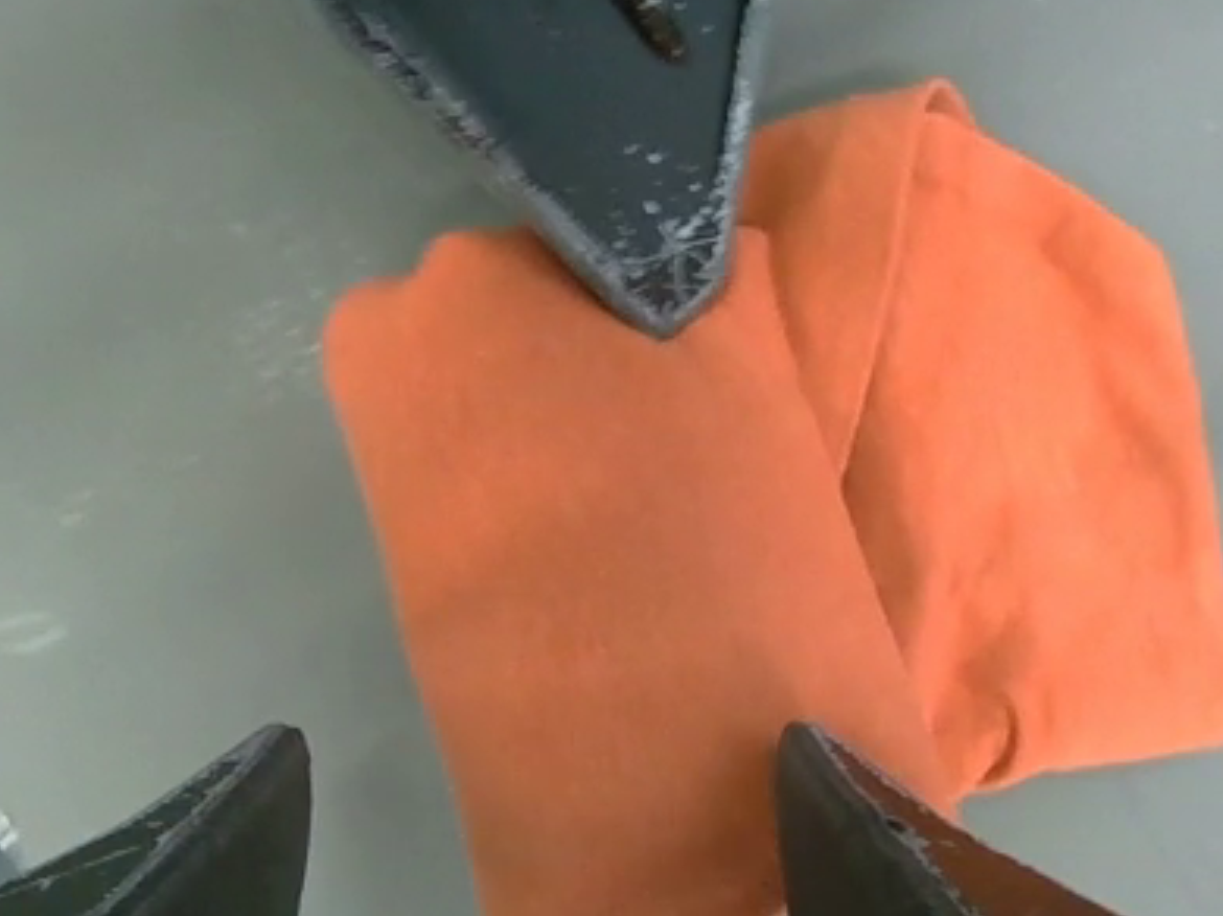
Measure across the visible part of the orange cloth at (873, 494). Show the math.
True span ≈ 11.5 cm
Edge pixels: (410, 655), (1192, 384)
Apparent span = sqrt((1192 - 410)^2 + (655 - 384)^2) = 828 px
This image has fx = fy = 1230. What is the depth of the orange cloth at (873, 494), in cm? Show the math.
Distance from the camera = focal length * true span / apparent span = 1230 * 11.5 / 828 = 17.1 cm
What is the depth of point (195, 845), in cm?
10.4
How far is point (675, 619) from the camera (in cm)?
14.9
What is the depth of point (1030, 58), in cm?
17.7
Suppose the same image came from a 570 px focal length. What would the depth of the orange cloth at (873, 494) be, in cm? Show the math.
Distance from the camera = focal length * true span / apparent span = 570 * 11.5 / 828 = 7.9 cm
